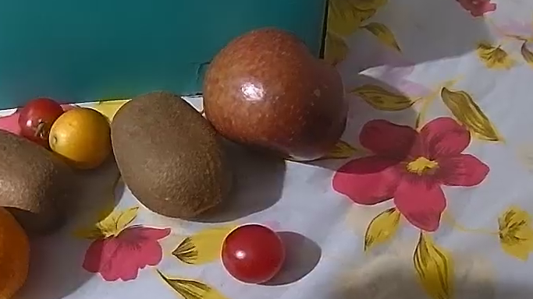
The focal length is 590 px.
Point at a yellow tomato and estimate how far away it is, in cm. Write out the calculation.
Pixel: (83, 130)
Edges: (49, 138), (110, 138)
Size in the image = 110 - 49 = 61 px
Physical size ~ 3.0 cm
Depth = focal length * physical size / size in the image = 590 * 3.0 / 61 = 29.0 cm
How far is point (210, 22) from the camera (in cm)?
27.0
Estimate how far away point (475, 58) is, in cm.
32.7
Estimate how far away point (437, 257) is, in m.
0.257
